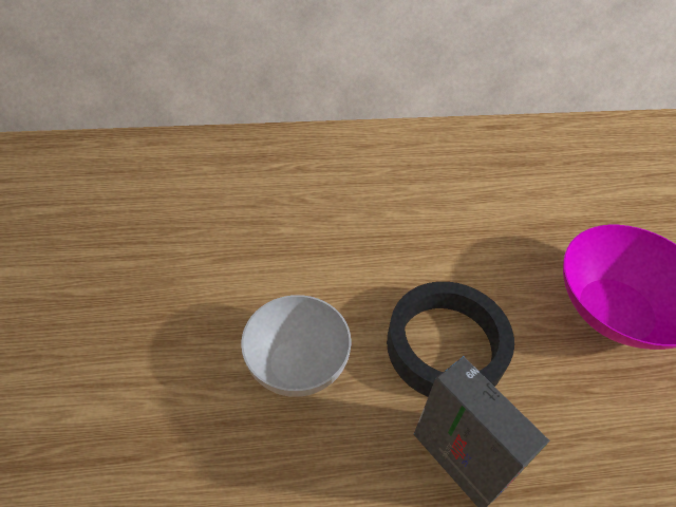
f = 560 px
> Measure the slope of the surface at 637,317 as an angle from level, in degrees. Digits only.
0
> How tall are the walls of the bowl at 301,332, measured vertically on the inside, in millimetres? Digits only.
35
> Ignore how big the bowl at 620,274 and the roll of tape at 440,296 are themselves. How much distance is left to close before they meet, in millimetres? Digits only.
54
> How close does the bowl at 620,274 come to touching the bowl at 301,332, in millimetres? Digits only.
184
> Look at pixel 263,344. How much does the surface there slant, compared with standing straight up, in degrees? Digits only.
42
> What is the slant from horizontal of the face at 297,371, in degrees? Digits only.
0
